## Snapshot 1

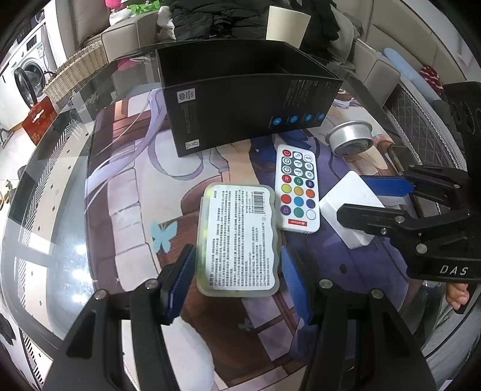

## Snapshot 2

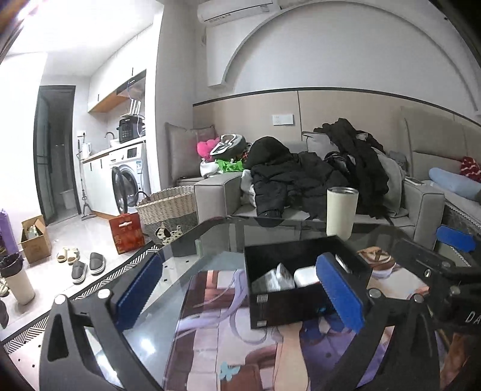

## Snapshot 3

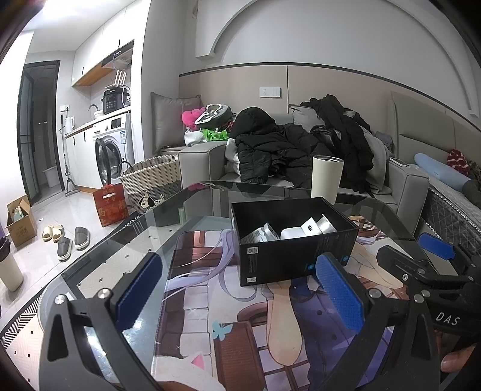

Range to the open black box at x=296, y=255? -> 223 mm
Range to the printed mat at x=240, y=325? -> 177 mm
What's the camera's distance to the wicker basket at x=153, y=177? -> 1048 mm
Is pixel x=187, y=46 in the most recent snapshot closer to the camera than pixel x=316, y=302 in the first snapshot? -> no
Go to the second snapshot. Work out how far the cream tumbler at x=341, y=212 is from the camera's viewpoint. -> 395 mm
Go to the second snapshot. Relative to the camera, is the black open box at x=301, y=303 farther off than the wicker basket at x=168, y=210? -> no
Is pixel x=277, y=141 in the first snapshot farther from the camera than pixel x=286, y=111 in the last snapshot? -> no
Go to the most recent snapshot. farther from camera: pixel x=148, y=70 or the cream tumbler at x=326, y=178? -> pixel x=148, y=70
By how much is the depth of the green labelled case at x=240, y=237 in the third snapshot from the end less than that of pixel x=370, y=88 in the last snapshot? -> 911 mm
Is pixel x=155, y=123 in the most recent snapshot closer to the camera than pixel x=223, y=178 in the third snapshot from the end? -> no
